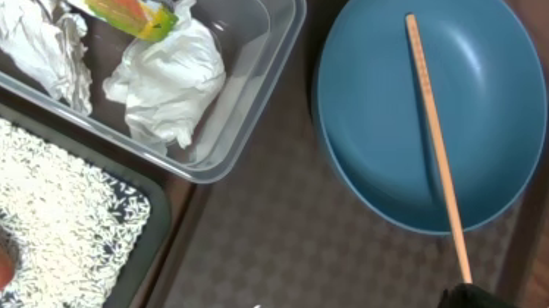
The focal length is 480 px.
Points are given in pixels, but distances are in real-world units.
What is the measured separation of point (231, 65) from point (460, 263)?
0.244 meters

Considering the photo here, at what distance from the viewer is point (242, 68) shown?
321 millimetres

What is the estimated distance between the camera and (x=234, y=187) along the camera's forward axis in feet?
1.185

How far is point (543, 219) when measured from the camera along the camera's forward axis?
45.8 cm

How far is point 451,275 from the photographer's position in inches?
17.02

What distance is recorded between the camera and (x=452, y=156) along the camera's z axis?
429mm

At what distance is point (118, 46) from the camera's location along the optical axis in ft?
1.074

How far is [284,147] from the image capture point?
37.9 cm

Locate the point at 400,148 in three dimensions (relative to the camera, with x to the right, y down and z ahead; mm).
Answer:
(102, -5, 413)

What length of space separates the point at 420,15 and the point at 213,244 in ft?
0.826

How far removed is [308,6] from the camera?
39.0cm

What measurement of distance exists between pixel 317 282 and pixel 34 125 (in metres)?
0.244

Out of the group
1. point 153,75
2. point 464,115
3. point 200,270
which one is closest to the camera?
point 153,75

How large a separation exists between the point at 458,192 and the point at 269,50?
221 millimetres

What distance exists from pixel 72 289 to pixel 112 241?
0.042 m

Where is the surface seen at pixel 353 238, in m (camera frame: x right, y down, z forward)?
(0.062, 0.068, 0.398)

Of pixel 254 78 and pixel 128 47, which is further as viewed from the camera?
pixel 128 47

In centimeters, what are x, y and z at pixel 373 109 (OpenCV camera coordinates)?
(8.0, -3.7, 40.5)

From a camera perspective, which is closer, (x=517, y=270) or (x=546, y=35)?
(x=517, y=270)

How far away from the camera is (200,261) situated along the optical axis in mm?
349

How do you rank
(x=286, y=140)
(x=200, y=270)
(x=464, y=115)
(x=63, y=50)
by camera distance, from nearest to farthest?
(x=63, y=50)
(x=200, y=270)
(x=286, y=140)
(x=464, y=115)

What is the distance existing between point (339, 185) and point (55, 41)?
0.240 m

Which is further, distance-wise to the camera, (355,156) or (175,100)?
(355,156)
